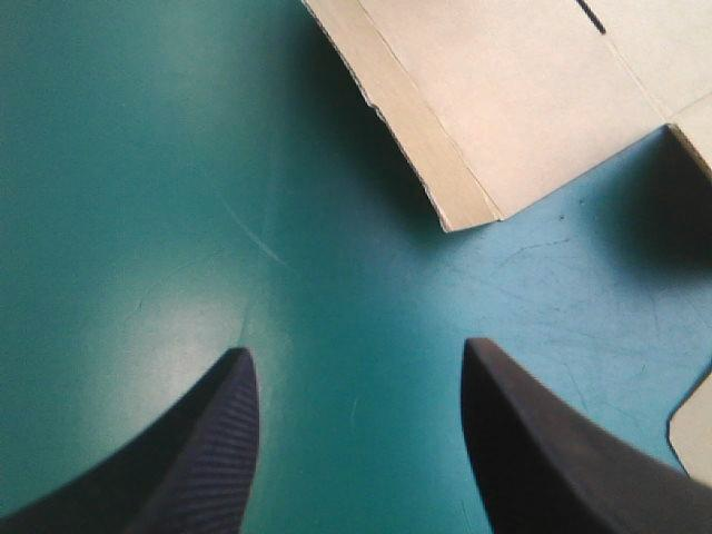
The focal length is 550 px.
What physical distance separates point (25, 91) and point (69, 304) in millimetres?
138

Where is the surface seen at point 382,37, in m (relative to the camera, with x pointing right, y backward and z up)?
(0.018, -0.326, 0.120)

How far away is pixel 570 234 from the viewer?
11.85 inches

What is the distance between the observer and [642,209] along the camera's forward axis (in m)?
0.299

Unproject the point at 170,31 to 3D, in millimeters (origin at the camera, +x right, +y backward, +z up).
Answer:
(-112, -343, 129)

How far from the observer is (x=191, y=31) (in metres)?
0.342

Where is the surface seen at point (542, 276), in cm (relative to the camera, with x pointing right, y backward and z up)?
(10.3, -30.0, -2.0)

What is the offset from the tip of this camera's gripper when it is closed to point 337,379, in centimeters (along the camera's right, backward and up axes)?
(-0.9, -18.3, -4.6)

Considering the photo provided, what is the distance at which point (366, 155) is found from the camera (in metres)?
0.319

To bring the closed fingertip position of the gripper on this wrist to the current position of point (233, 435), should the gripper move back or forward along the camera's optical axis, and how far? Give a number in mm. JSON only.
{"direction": "back", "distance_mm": 21}

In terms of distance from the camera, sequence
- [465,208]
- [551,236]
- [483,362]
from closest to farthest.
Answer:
[483,362]
[465,208]
[551,236]

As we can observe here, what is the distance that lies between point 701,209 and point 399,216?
159 millimetres

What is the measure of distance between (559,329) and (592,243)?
0.166ft

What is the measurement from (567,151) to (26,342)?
328 millimetres

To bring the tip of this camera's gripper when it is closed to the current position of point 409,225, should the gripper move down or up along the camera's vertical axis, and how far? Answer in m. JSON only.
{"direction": "up", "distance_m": 0.040}

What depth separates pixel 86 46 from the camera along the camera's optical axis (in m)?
0.348

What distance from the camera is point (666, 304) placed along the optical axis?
11.46 inches

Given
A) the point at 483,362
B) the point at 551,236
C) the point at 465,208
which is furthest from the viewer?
the point at 551,236

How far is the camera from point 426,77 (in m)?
0.322

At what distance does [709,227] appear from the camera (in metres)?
0.294

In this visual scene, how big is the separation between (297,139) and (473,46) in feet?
0.379

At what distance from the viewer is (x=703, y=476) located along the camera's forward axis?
0.913ft

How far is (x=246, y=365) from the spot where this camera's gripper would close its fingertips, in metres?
0.026

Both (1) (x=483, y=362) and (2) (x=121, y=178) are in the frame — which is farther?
(2) (x=121, y=178)

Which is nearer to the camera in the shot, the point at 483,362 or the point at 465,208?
the point at 483,362

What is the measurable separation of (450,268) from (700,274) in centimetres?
12.9
